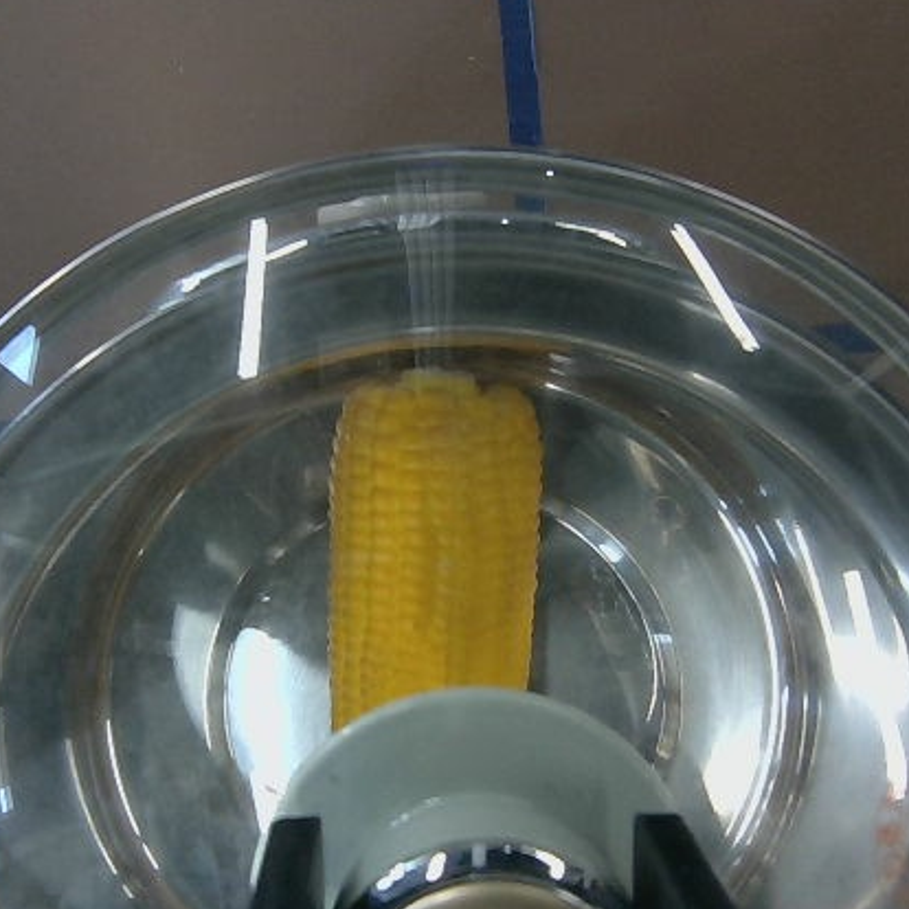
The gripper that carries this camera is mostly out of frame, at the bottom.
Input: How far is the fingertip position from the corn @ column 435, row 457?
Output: Around 9.6cm to the corn.
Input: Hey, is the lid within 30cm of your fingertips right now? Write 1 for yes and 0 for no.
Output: 1
